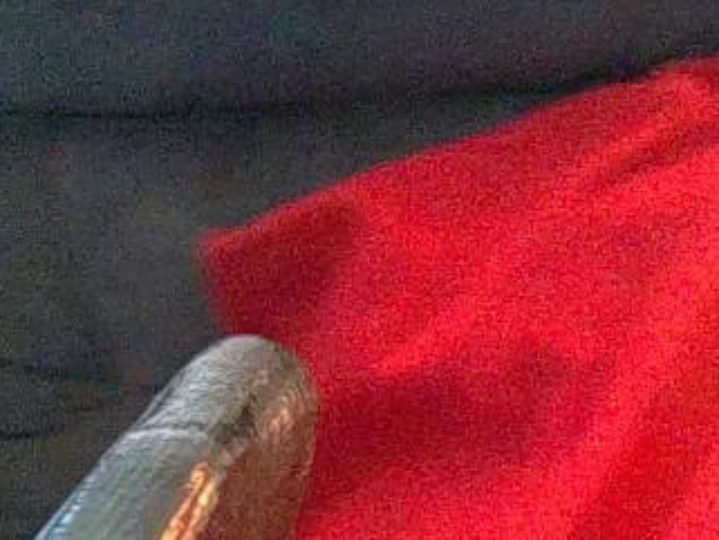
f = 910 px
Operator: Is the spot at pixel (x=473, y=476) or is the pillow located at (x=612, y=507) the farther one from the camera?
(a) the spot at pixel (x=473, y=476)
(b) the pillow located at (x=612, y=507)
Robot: (a) the spot at pixel (x=473, y=476)
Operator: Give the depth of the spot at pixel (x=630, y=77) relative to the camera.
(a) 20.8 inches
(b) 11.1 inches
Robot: (a) 20.8 inches
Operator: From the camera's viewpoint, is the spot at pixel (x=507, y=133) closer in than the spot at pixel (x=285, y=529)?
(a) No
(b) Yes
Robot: (a) No
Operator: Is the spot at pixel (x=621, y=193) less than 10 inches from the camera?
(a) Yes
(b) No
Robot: (b) No
